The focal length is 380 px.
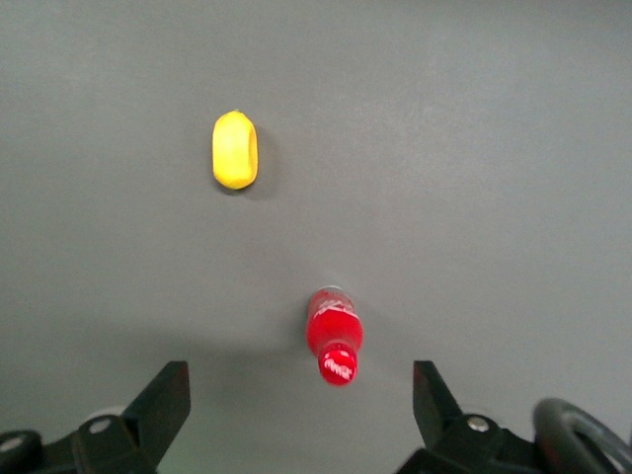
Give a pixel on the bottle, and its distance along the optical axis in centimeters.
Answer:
(333, 341), 28.5 centimeters

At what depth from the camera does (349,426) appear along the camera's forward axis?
1.510 feet

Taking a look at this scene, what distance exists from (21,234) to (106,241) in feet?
0.324

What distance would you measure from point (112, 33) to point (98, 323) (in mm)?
337

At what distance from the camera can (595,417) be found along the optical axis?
0.469m

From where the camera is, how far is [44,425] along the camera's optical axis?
45.1 centimetres

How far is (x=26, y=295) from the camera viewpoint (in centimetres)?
44.3

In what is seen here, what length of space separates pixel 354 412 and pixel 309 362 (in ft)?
0.269

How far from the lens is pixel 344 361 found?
0.269 meters

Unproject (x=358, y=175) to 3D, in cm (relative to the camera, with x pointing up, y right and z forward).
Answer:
(7.3, 4.4, 44.6)

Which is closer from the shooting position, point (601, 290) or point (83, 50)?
point (83, 50)

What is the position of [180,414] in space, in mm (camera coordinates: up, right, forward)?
(-67, -53, 142)

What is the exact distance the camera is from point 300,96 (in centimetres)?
44.0

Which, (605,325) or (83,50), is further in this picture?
(605,325)

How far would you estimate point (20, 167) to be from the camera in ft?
1.428

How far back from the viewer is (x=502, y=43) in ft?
1.455

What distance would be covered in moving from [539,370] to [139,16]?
634 mm
